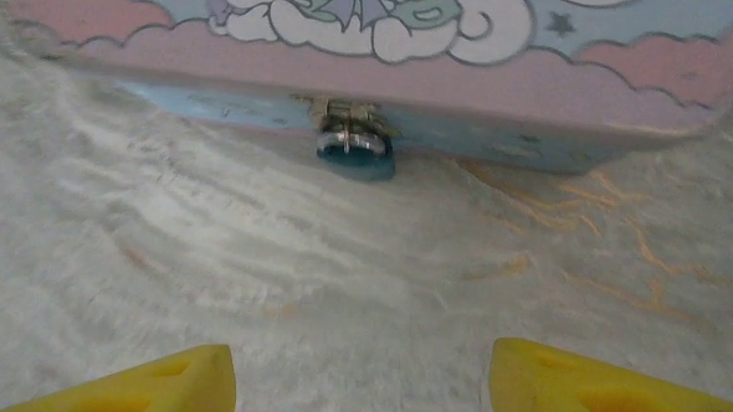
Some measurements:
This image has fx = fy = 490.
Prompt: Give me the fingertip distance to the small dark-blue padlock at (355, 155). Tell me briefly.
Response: approx 7.0 cm

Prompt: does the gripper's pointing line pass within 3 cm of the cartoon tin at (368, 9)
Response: No

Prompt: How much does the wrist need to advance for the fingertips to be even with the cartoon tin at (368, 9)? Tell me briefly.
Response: 4.8 cm forward.

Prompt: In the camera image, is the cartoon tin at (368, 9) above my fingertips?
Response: Yes.

